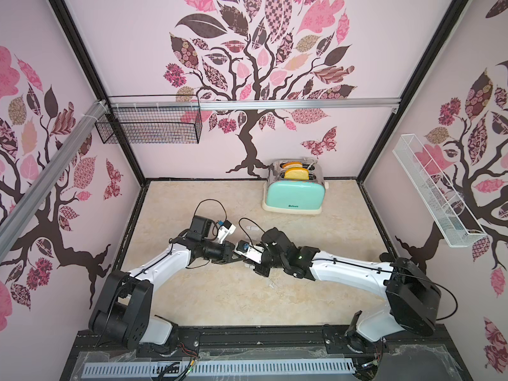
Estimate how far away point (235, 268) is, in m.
0.923
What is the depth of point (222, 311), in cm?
82.5
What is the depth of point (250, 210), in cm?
110.8
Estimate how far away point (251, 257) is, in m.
0.721
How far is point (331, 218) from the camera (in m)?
1.076
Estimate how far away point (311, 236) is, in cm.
101.3
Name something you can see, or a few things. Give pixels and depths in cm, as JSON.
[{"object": "black base rail", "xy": [265, 345], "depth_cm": 75.4}, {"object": "mint green toaster", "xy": [292, 187], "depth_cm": 97.1}, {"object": "white slotted cable duct", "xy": [323, 365], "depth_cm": 71.6}]
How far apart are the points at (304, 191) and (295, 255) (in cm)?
40.8
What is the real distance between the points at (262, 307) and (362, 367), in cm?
34.2
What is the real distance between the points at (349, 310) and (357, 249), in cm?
25.7
